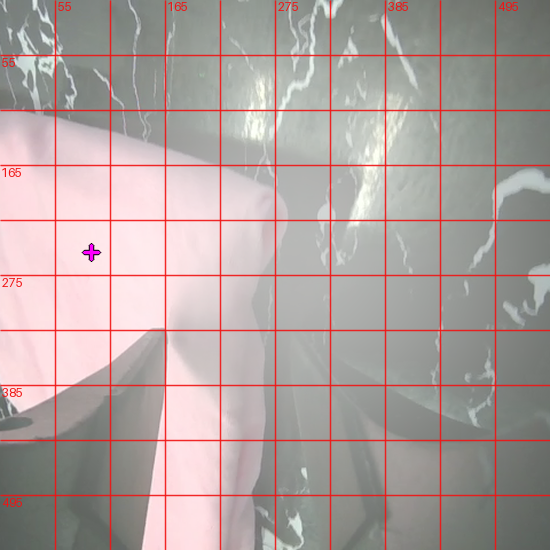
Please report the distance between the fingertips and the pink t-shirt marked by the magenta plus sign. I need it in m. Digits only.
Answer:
0.064
